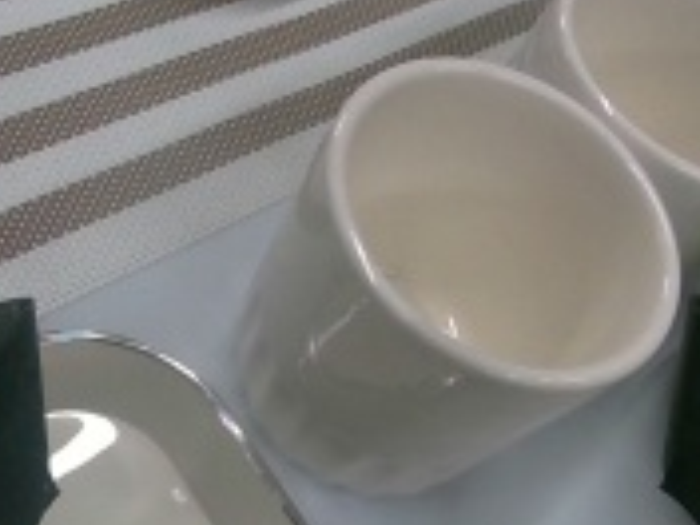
What's the depth to the point at 280,459? Use centimetres.
17.8cm
Estimate how far from the lens the point at 268,507 is. Use centimetres.
15.2cm
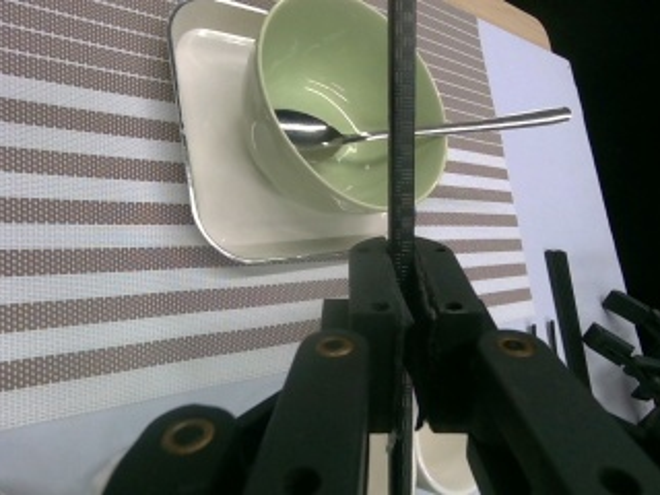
What's the depth to the point at 85,19? Use centimetres.
22.8cm
Estimate how far from the lens the point at 436,471 is. Use centimetres.
21.8cm
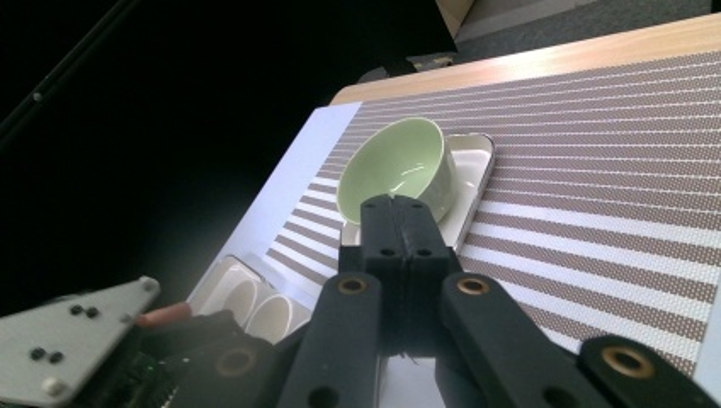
What's the depth to the point at 220,220? Use centimetres.
132.6cm
Estimate how far from the lens the point at 405,189 is. Use centimetres.
39.2cm
